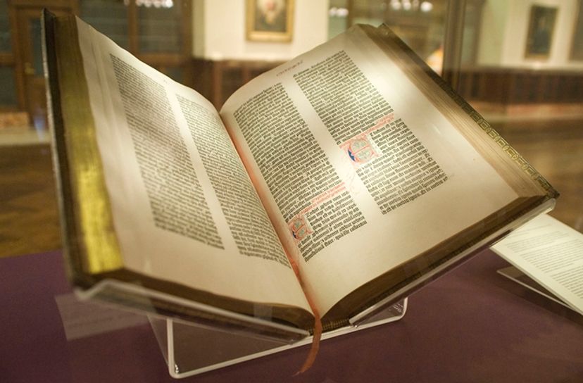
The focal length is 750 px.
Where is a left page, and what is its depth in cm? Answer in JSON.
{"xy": [180, 184], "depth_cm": 82.9}
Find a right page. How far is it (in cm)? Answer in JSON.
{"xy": [361, 170], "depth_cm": 94.0}
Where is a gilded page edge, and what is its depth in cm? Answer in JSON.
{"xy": [84, 160], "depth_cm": 73.9}
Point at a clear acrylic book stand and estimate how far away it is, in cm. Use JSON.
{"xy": [236, 346], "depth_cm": 92.4}
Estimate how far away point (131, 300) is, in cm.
68.8
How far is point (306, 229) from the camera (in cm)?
91.9
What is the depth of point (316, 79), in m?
1.080
